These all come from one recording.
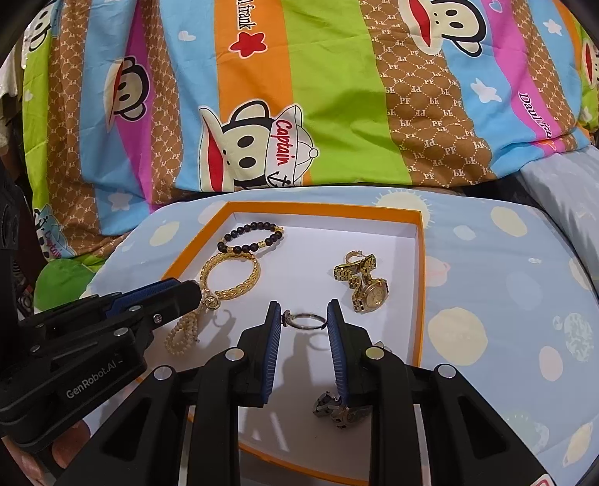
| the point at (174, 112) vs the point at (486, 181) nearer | the point at (486, 181) |
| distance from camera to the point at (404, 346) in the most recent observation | 135 mm |
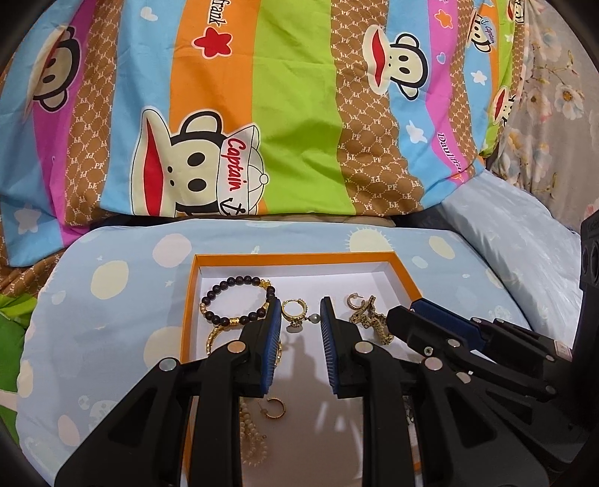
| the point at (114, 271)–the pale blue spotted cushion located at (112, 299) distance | 39 mm |
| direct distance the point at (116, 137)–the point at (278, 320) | 363 mm |
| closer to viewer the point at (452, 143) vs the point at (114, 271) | the point at (114, 271) |
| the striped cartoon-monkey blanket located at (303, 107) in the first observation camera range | 341 mm |
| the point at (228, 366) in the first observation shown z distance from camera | 70 mm |
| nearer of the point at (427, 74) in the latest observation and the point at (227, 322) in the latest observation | the point at (227, 322) in the latest observation |
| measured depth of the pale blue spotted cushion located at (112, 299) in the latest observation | 164 mm |
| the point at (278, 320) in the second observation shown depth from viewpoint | 109 mm |
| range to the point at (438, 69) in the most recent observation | 390 mm |
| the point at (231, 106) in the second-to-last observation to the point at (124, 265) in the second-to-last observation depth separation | 75 mm |
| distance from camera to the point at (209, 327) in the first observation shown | 177 mm |
